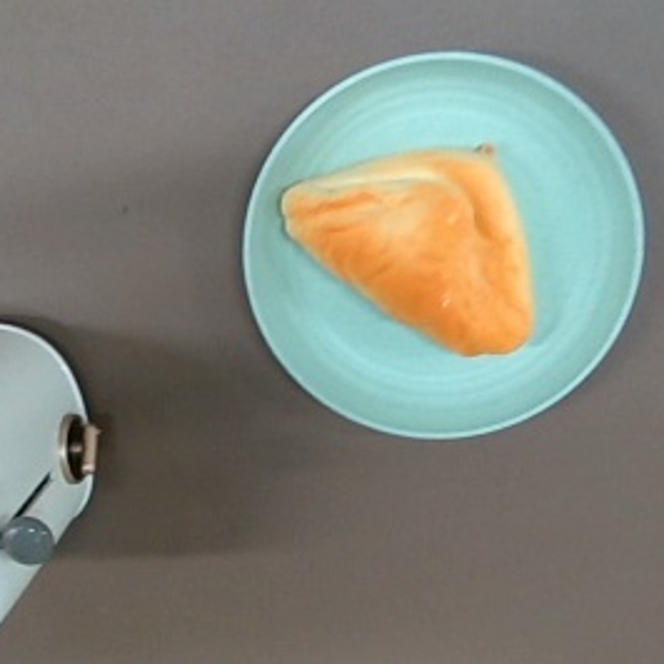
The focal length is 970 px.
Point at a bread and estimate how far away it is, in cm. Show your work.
Location: (418, 228)
Endpoints: (338, 276), (521, 239)
Size in pixels = √((521 − 338)² + (276 − 239)²) = 187 px
True size ≈ 9.3 cm
Distance = focal length × true size ÷ size in pixels = 970 × 9.3 ÷ 187 = 48.2 cm
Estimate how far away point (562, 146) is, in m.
0.471
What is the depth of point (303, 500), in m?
0.579
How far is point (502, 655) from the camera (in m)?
0.605
